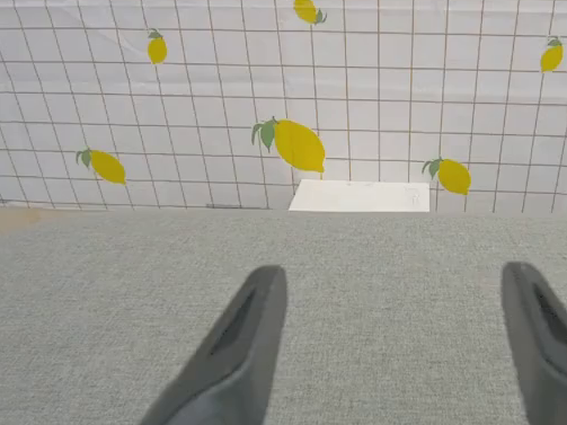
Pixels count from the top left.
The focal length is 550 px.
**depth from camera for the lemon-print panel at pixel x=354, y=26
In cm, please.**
81.0cm.

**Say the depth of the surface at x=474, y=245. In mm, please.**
349mm.

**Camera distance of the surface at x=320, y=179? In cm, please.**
94.9cm.

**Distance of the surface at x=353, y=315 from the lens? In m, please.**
0.294m.

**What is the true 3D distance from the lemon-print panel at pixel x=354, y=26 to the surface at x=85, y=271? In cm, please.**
58.1cm.

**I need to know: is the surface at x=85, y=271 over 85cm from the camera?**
Nope.

